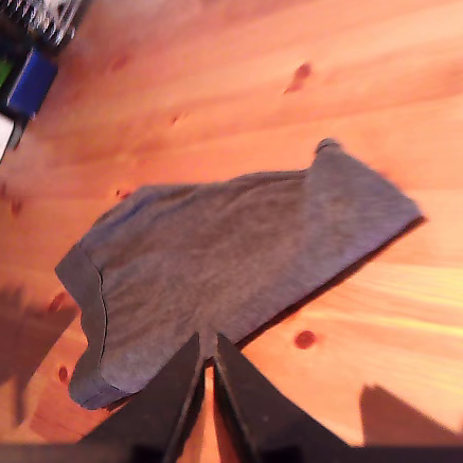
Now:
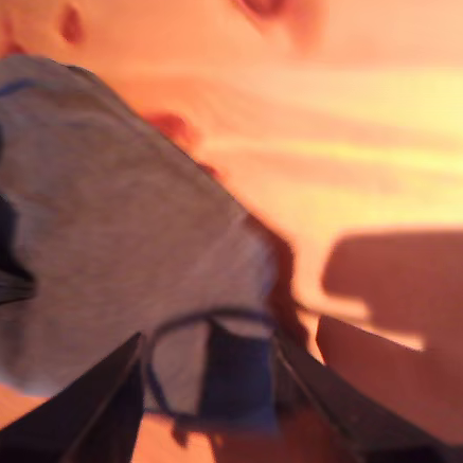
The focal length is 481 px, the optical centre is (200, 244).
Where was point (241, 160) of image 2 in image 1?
[333, 329]
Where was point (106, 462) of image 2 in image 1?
on the gripper
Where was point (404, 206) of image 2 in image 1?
[461, 369]
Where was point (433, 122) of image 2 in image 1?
out of view
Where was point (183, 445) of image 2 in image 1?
out of view
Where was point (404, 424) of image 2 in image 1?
on the gripper
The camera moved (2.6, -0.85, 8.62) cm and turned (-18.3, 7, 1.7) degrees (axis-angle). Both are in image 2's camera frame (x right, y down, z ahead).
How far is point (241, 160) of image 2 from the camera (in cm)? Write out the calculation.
Match in image 1: (333, 329)
Lens distortion: small
Corrected for the turn = (333, 329) rotated by (18.3, -7, -1.7) degrees = (271, 171)
Disparity in x = 271 - 241 = 30 px
Pixels from centre = 271 - 200 = 71 px
Depth = (focal length · move right - pixels from centre · move ahead) / disparity = (481 · 2.6 - 71 · 8.62) / 30 = (1250.6 - 612.02) / 30 = 638.58 / 30 = 21.3 cm
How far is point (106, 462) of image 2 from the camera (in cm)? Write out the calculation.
Match in image 1: it moves with the camera, so can't triangulate
Depth by eye ≈ 9.4 cm
